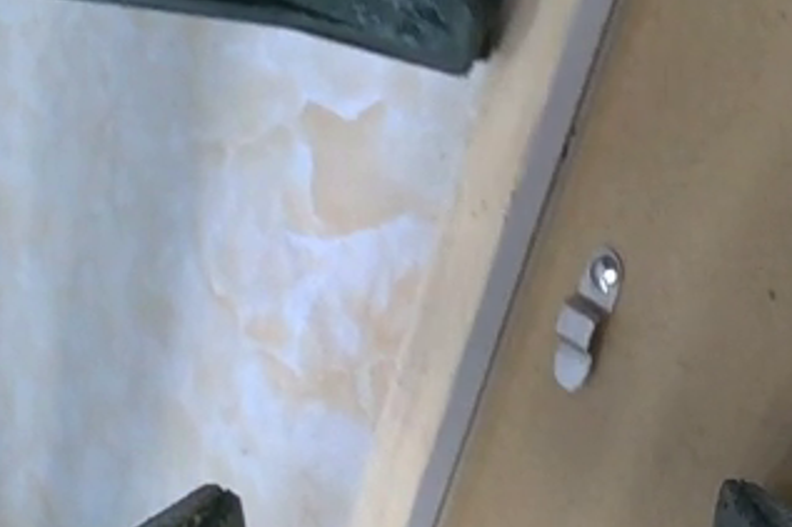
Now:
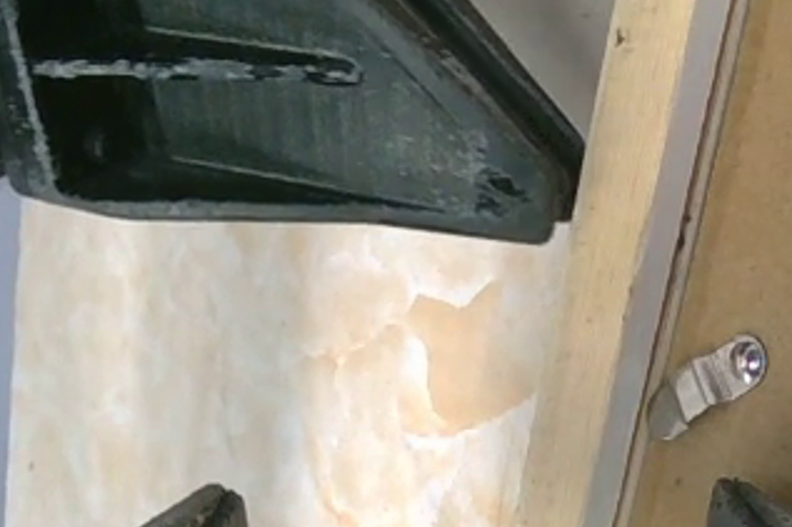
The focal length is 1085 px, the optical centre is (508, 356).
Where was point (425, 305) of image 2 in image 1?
[315, 112]
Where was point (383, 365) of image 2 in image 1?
[270, 162]
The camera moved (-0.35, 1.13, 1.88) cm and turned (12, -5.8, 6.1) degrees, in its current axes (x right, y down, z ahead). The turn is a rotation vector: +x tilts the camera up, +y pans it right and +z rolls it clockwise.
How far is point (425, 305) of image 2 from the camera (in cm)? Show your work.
Same point in image 1: (315, 112)
Lens distortion: small
Corrected for the turn = (315, 112) rotated by (-12, 5.8, -6.1) degrees = (418, 360)
Parallax in y = 360 - 305 = 55 px
Pixels from centre = 360 - 356 = 4 px
Depth = (focal length × move down - pixels from centre × move ahead) / parallax = (1085 × 1.13 - 4 × 1.88) / 55 = (1226.05 - 7.52) / 55 = 1218.53 / 55 = 22.2 cm
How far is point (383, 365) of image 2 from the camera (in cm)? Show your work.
Same point in image 1: (270, 162)
Lens distortion: small
Corrected for the turn = (270, 162) rotated by (-12, 5.8, -6.1) degrees = (379, 412)
Parallax in y = 412 - 365 = 47 px
Pixels from centre = 412 - 356 = 56 px
Depth = (focal length × move down - pixels from centre × move ahead) / parallax = (1085 × 1.13 - 56 × 1.88) / 47 = (1226.05 - 105.28) / 47 = 1120.77 / 47 = 23.8 cm
